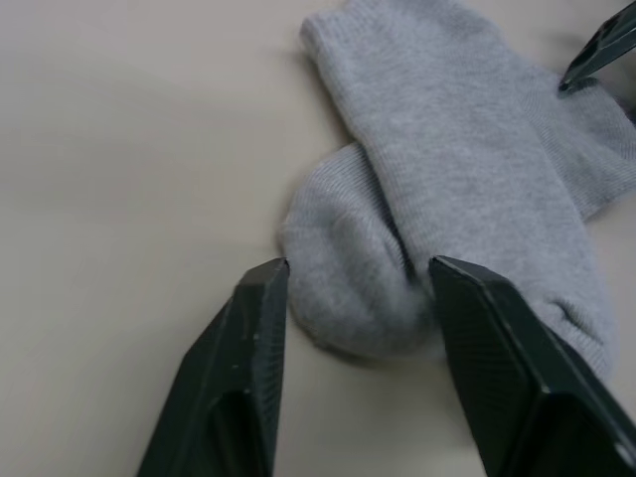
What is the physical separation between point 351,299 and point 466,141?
0.067 metres

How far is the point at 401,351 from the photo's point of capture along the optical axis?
9.4cm

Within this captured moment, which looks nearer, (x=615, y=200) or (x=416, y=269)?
(x=416, y=269)

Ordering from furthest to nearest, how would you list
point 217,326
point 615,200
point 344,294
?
point 615,200
point 344,294
point 217,326

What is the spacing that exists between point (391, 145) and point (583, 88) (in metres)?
0.100

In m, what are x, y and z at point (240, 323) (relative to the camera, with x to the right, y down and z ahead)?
(-0.013, 0.015, 0.067)

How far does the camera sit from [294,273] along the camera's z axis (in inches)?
3.89

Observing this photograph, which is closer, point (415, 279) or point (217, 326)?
point (217, 326)

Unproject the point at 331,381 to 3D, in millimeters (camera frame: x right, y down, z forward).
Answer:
(3, 35, 95)

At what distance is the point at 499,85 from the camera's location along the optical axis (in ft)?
0.476

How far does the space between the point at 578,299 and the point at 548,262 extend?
0.013 meters

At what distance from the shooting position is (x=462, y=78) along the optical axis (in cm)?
14.2

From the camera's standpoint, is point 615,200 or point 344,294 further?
point 615,200

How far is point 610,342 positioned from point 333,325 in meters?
0.074

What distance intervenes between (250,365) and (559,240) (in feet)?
0.350

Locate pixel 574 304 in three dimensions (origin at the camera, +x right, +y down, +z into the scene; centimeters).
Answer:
(6.8, 1.8, 10.3)

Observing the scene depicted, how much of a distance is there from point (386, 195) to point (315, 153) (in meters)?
0.031

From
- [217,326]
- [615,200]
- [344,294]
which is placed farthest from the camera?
[615,200]

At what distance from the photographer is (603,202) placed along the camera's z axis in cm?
14.1

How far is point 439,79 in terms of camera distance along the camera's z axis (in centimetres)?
13.7

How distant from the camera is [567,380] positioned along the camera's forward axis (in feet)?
0.188

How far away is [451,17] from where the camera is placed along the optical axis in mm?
152

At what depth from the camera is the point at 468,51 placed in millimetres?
148
